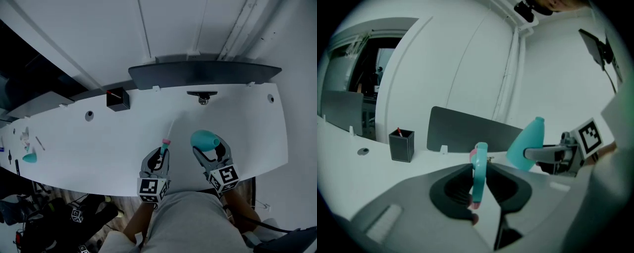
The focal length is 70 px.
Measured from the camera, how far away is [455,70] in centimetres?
50.8

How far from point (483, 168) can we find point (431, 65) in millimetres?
692

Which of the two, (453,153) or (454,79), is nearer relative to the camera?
(453,153)

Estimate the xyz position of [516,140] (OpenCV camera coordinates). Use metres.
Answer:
(0.102, 0.038, 0.176)

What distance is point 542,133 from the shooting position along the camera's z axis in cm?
14.5

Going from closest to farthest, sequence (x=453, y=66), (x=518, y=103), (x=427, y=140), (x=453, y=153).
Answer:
(x=427, y=140), (x=453, y=153), (x=453, y=66), (x=518, y=103)

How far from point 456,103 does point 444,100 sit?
103 millimetres

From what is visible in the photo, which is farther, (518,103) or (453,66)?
(518,103)

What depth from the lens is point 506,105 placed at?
85.2 centimetres

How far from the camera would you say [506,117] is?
0.88 m

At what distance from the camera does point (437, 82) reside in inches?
18.71

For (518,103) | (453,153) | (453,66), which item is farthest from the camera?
(518,103)

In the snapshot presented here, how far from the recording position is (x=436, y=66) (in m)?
0.43

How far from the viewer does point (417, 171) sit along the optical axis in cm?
21.8

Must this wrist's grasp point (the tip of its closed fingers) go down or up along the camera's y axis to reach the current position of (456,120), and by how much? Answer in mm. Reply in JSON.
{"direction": "up", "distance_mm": 83}

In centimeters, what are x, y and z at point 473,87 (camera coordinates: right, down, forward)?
(-2.4, -34.0, 62.6)

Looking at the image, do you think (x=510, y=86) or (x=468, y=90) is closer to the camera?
(x=468, y=90)

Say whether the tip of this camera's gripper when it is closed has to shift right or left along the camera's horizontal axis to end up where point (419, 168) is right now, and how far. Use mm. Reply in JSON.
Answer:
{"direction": "left", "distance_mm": 242}

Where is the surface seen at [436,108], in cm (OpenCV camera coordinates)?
(-18.3, -8.1, 31.5)

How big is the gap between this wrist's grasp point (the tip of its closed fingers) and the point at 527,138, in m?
0.12

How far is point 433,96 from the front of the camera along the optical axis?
0.49 m

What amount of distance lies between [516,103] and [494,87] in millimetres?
323

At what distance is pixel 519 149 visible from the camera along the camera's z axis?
0.16 metres

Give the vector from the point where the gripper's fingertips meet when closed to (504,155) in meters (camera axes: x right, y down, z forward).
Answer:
(0.228, 0.186, 0.464)

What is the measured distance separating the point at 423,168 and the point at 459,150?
21.8cm

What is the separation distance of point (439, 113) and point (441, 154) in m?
0.22

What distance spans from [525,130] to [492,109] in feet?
2.13
